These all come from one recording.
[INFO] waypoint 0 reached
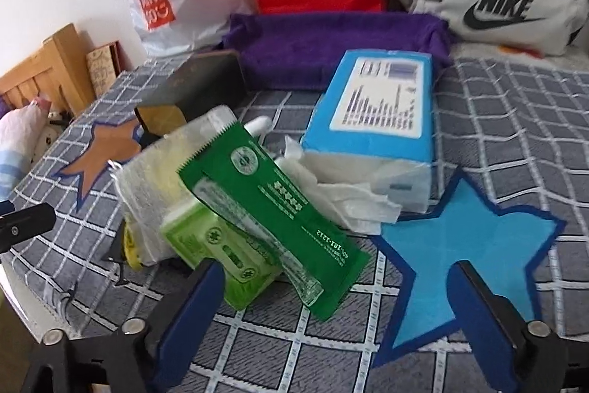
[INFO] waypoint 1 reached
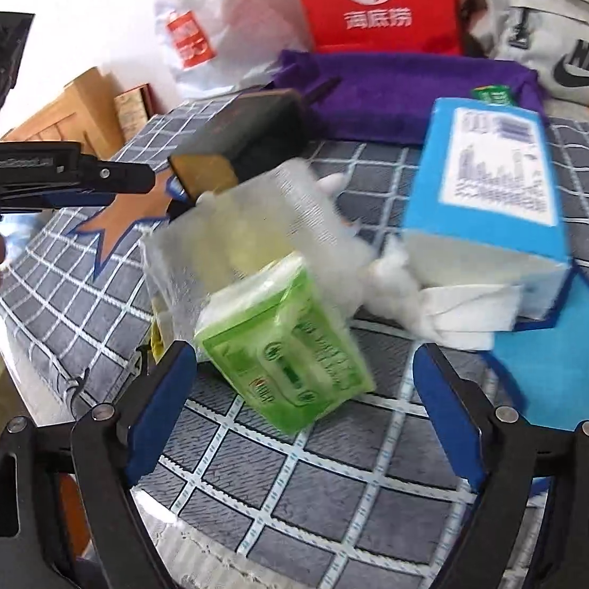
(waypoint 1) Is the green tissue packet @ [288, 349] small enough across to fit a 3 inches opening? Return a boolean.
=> True
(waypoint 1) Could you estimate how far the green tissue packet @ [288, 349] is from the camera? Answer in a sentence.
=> The scene depth at the green tissue packet @ [288, 349] is 4.7 inches.
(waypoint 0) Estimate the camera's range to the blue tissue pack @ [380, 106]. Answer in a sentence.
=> The blue tissue pack @ [380, 106] lies at roughly 9.0 inches from the camera.
